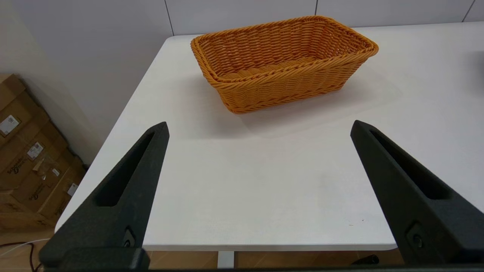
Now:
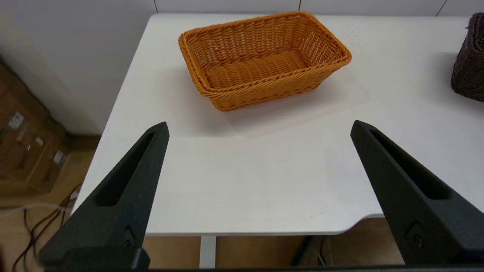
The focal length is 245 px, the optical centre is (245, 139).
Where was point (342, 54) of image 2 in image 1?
[367, 46]
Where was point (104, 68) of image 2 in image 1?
[122, 95]
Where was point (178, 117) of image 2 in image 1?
[189, 121]
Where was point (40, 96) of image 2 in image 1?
[61, 127]
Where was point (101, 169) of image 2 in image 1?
[99, 173]
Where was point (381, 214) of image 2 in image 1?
hidden
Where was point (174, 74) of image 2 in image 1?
[189, 82]
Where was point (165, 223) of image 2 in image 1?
[165, 233]
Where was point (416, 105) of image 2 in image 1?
[461, 102]
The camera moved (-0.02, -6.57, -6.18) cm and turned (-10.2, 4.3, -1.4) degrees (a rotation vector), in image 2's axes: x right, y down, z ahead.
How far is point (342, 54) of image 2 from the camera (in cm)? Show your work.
In image 1: (367, 46)
Lens distortion: small
Corrected for the turn = (367, 46) rotated by (10.2, -4.3, 1.4) degrees = (357, -1)
Disparity in y = -1 - 54 = -55 px
Pixels from centre = -1 - 139 = -140 px
Depth = (focal length * move down - pixels from centre * move ahead) / disparity = (245 * (-6.57) - (-140) * (-6.18)) / (-55) = (-1609.65 - 865.2) / (-55) = -2474.85 / (-55) = 45.0 cm
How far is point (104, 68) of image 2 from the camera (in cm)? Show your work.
In image 1: (122, 95)
Lens distortion: small
Corrected for the turn = (122, 95) rotated by (10.2, -4.3, 1.4) degrees = (92, 41)
Disparity in y = 41 - 68 = -27 px
Pixels from centre = 41 - 139 = -98 px
Depth = (focal length * move down - pixels from centre * move ahead) / disparity = (245 * (-6.57) - (-98) * (-6.18)) / (-27) = (-1609.65 - 605.64) / (-27) = -2215.29 / (-27) = 82.0 cm
